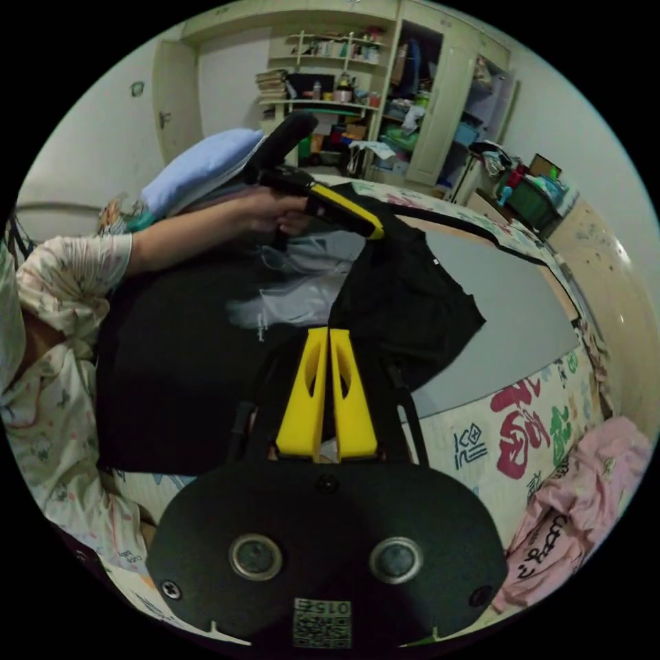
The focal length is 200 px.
Prompt: point x=267, y=311 or point x=254, y=260 nearer to camera
Response: Point x=267, y=311.

Prompt: Looking at this photo, what's the depth of point x=225, y=335?
Response: 416 millimetres.

Prompt: From where the camera stands, is point x=205, y=310 or point x=446, y=314 closer?
Response: Point x=205, y=310.

Prompt: Distance from point x=184, y=442 to point x=446, y=314?
Response: 739 millimetres.

Prompt: At what distance from the camera does point x=324, y=313 appear?
Response: 476 millimetres.

Prompt: Kindly provide the distance between point x=254, y=260 and point x=205, y=310.
Response: 210 millimetres.

